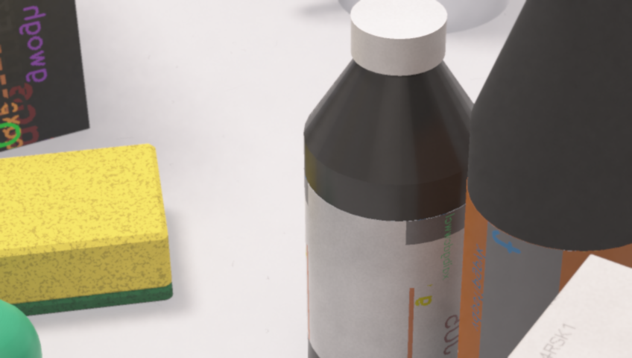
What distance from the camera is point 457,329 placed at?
20.56 inches

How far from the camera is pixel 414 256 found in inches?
19.43

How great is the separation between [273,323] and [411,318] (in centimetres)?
8.3

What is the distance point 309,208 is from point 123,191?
0.111 m

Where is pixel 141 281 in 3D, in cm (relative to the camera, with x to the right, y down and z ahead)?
(-6.6, 3.9, 57.9)

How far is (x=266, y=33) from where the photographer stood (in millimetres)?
754

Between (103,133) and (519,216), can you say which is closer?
(519,216)

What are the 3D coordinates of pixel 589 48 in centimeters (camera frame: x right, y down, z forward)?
(7.1, -3.4, 39.9)

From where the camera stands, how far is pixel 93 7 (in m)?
0.778

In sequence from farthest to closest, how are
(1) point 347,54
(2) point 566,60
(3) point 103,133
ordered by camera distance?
(1) point 347,54, (3) point 103,133, (2) point 566,60

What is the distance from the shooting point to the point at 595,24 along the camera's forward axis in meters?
0.397

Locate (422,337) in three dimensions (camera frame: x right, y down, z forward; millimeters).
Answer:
(36, 53, 515)

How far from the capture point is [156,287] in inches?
23.00

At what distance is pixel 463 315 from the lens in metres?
0.468

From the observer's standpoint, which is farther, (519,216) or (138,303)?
(138,303)

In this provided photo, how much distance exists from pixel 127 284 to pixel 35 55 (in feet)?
0.421

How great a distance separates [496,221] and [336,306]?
0.100m

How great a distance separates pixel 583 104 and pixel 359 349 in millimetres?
150

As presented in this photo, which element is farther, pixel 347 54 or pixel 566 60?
pixel 347 54

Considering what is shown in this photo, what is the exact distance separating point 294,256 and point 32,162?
11.0 centimetres

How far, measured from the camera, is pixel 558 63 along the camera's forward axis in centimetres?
40.3

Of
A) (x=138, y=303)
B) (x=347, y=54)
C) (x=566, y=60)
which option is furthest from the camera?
(x=347, y=54)

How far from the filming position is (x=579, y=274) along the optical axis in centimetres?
33.4
